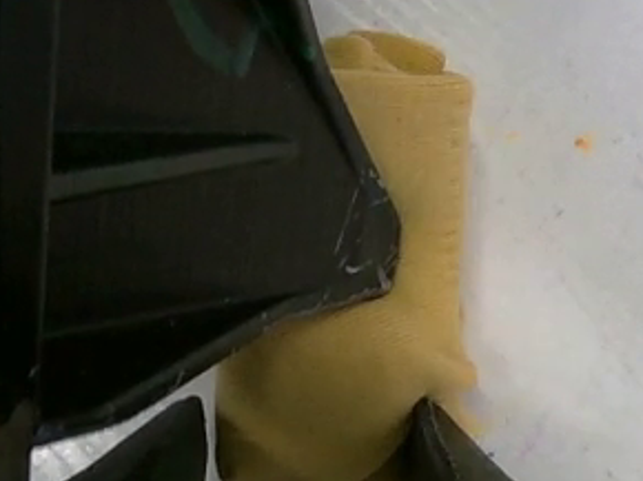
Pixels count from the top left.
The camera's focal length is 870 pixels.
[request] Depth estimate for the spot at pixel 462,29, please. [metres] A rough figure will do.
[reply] 0.17 m
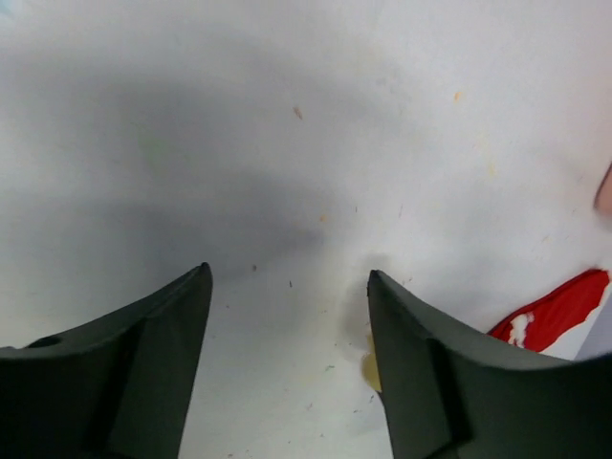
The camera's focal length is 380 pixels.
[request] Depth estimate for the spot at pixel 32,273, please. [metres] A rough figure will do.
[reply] 0.13 m
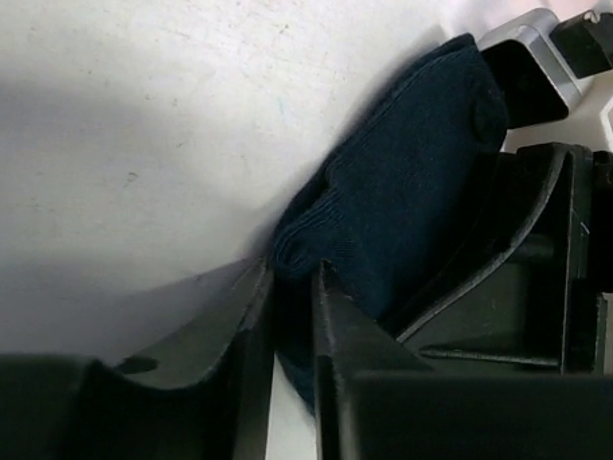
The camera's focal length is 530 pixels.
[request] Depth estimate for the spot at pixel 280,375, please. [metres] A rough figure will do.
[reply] 0.17 m
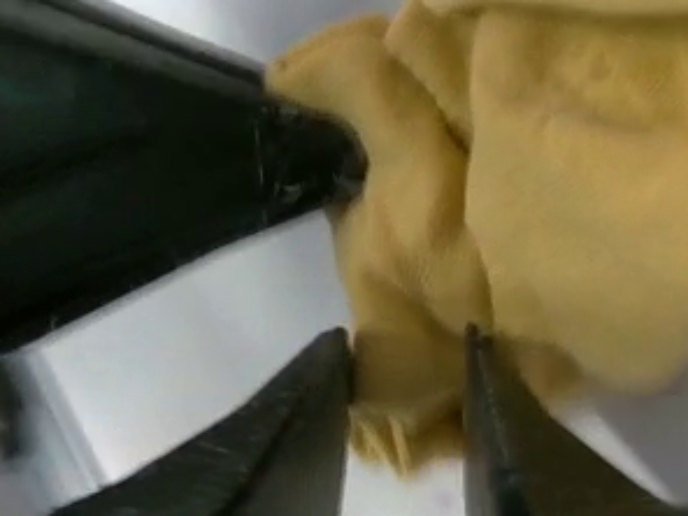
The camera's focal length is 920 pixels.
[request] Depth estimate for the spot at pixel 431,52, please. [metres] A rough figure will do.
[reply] 0.14 m
